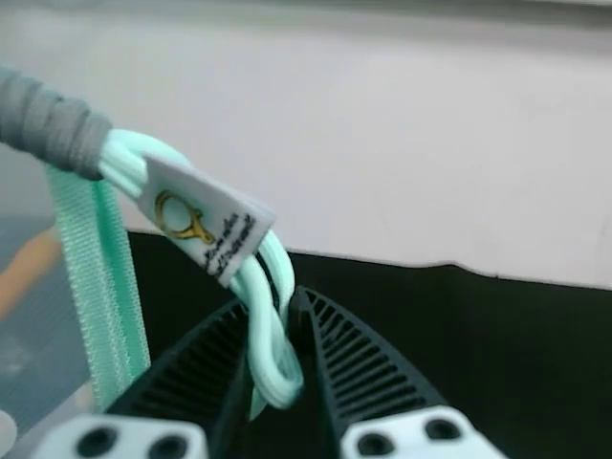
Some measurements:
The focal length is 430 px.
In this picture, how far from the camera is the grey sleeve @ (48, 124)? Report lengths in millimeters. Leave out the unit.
95

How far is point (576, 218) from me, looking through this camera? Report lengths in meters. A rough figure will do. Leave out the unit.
0.41

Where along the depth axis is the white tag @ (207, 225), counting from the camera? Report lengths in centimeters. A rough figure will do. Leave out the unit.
10

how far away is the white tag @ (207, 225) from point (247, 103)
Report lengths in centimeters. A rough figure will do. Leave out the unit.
32

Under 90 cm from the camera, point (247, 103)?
yes

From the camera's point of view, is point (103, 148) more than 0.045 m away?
yes

